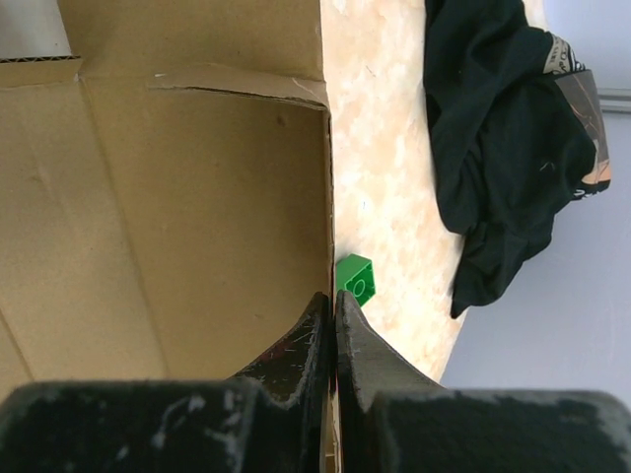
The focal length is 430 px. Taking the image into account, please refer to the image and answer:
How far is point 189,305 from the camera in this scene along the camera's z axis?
18.9cm

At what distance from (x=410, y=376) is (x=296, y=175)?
91 millimetres

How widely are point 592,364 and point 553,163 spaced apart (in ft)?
0.902

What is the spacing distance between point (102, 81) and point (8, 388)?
12.0 centimetres

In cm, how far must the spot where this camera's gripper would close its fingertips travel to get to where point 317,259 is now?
1.9

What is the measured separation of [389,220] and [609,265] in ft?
1.252

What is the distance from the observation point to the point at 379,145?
31.8 centimetres

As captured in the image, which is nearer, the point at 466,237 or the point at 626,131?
the point at 466,237

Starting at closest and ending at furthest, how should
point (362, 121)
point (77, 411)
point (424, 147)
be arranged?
point (77, 411)
point (362, 121)
point (424, 147)

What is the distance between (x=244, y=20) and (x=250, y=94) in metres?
0.025

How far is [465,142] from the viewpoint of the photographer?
36.8 cm

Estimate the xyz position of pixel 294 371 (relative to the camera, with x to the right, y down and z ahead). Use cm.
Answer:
(-0.4, 2.5, 8.0)

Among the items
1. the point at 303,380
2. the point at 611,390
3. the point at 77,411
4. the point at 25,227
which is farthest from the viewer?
the point at 611,390

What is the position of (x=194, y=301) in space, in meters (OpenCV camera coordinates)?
(-0.051, 0.028, 0.186)

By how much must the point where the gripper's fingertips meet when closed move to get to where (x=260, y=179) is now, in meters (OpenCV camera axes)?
(-0.026, -0.042, 0.006)

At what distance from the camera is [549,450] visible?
0.029m

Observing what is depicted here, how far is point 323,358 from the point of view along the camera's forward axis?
9.5 cm

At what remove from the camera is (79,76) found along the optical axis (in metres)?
0.157

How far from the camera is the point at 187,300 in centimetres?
18.8

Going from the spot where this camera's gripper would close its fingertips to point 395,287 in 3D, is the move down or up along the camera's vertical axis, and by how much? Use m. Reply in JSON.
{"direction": "down", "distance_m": 0.026}

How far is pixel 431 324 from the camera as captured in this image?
0.474 metres

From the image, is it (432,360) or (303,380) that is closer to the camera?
(303,380)

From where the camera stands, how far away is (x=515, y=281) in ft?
1.978

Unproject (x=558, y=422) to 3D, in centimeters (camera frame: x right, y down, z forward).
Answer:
(1.8, 1.4, 3.0)

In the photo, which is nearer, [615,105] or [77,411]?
[77,411]

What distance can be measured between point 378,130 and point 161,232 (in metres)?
0.190

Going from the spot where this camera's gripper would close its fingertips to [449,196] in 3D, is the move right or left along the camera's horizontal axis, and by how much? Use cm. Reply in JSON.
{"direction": "right", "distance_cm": 12.5}
